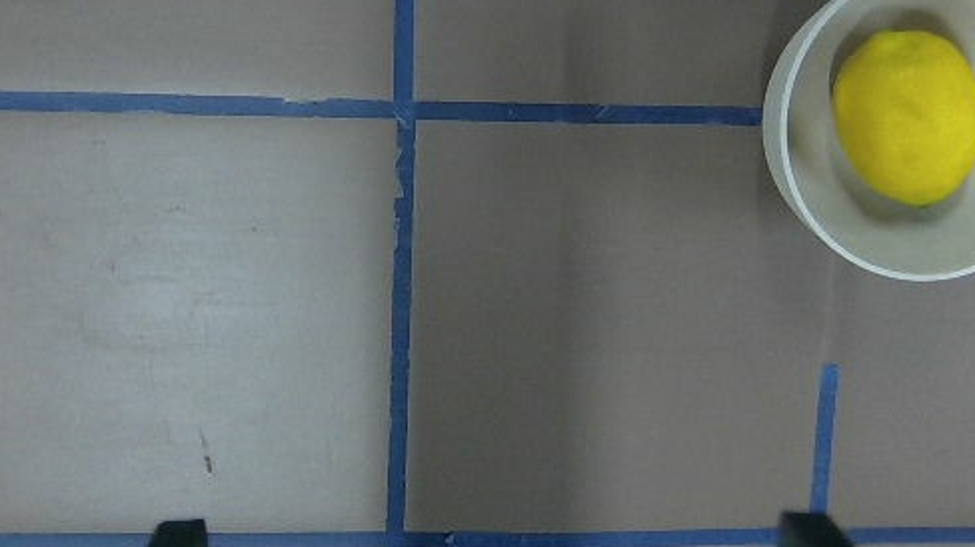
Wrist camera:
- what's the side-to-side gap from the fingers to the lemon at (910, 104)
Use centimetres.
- 22.4cm to the right
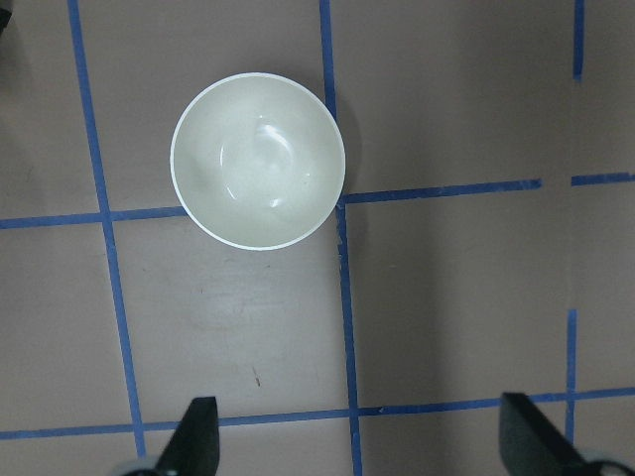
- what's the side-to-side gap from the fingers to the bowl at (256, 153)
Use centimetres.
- 7.8cm to the left
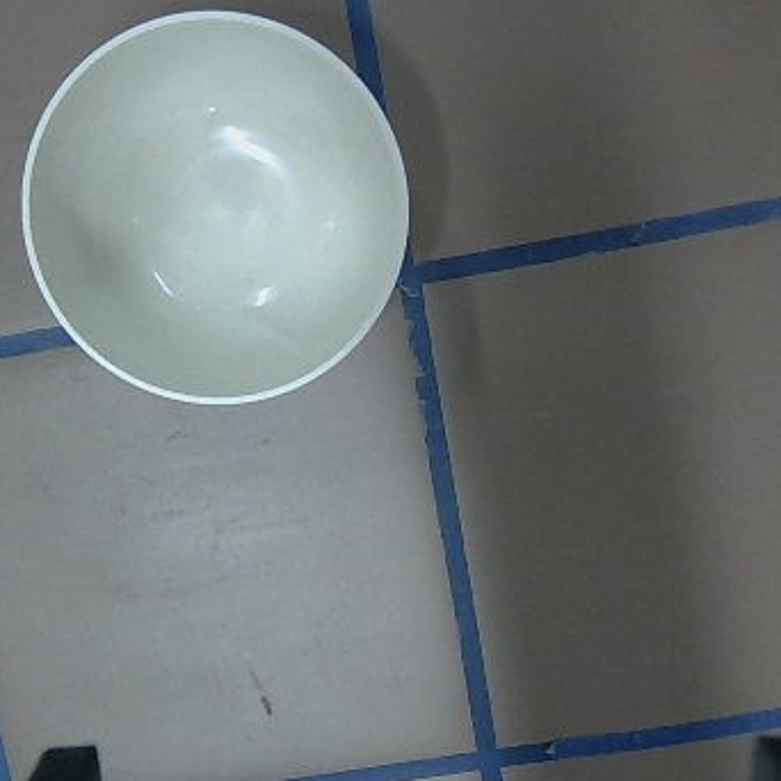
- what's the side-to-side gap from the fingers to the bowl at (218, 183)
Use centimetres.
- 6.8cm to the left
